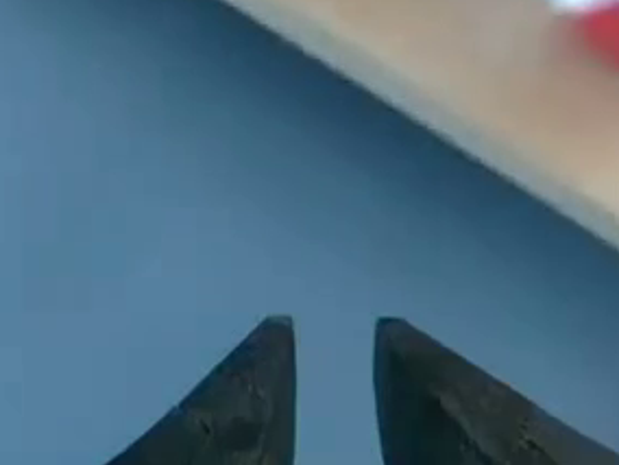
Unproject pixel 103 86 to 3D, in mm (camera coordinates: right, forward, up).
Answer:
(-49, 164, 35)

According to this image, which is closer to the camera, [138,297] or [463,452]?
[463,452]

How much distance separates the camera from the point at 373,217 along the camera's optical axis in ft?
0.599

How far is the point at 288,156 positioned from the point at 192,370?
57 millimetres

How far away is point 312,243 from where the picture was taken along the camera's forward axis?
177 mm

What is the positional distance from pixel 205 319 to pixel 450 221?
7.0 centimetres

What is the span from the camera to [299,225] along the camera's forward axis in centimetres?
17.6

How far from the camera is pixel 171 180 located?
167 mm

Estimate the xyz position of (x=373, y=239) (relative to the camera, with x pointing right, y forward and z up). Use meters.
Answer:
(0.016, 0.182, -0.002)

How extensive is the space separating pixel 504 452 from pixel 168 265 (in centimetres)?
11.3

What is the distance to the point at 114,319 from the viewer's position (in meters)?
0.161

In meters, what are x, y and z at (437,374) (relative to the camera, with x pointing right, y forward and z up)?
(0.015, 0.085, -0.017)

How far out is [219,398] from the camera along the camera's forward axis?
0.251 feet

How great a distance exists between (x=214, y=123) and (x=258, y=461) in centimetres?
12.0

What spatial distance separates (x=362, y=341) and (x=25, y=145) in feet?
0.308

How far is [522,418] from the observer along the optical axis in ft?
0.241

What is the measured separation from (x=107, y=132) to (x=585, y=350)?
0.461ft

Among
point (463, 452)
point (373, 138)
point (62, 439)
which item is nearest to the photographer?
point (463, 452)

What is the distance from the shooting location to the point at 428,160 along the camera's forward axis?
0.189 m

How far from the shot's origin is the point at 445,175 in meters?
0.190

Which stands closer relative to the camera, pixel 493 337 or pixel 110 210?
pixel 110 210

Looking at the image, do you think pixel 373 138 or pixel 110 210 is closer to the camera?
pixel 110 210

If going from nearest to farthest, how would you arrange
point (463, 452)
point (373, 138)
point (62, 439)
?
point (463, 452)
point (62, 439)
point (373, 138)
